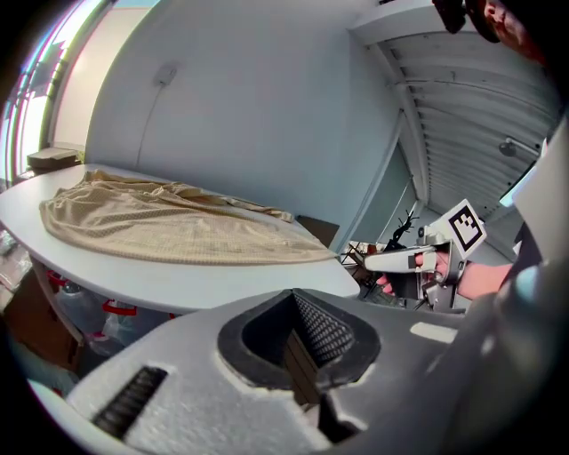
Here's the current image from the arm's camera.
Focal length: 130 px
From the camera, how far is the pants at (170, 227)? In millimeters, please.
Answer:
236 mm, roughly.
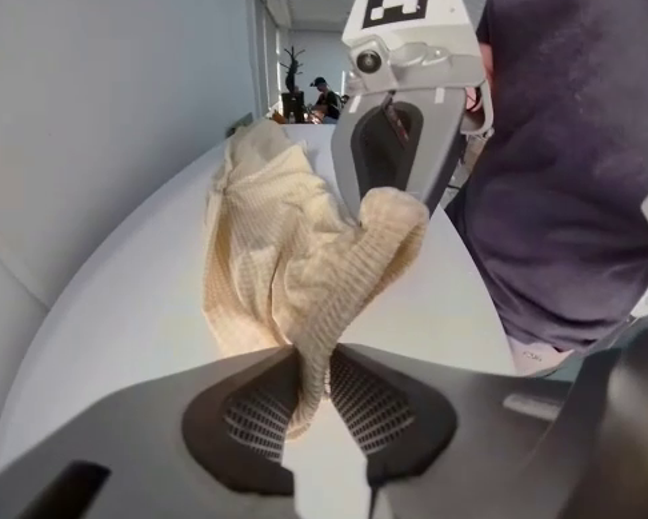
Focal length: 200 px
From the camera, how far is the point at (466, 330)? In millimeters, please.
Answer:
192 mm, roughly.
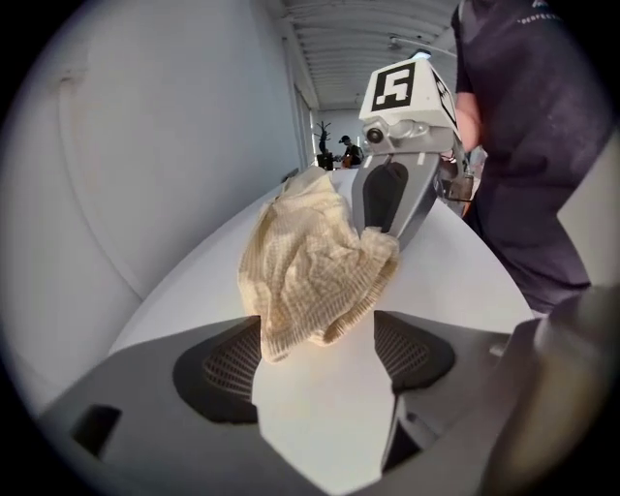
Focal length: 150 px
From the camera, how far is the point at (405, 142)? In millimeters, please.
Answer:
109 mm, roughly.
